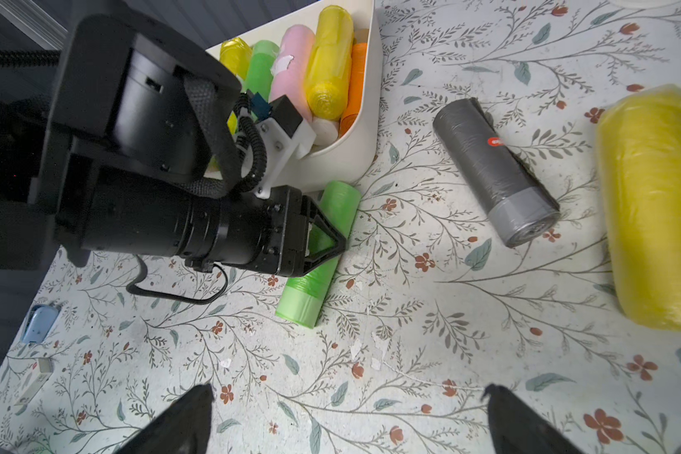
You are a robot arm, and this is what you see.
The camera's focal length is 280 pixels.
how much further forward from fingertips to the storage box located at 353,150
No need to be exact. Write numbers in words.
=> twenty-four centimetres
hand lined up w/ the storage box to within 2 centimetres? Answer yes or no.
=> no
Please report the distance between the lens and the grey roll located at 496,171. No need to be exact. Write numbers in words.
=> twenty-four centimetres
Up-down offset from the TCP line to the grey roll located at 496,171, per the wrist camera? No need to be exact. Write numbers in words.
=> three centimetres up
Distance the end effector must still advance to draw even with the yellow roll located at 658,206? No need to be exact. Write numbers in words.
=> twelve centimetres
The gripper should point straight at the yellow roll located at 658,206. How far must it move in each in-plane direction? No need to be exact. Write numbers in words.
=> twenty-one centimetres right, two centimetres up
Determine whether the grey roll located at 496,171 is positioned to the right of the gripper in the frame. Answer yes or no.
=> yes
